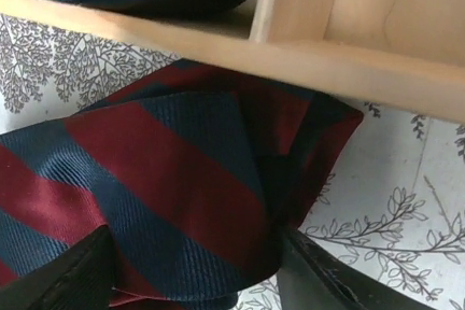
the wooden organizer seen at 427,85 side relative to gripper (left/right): right
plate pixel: not in this picture
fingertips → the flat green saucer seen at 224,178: no flat green saucer visible
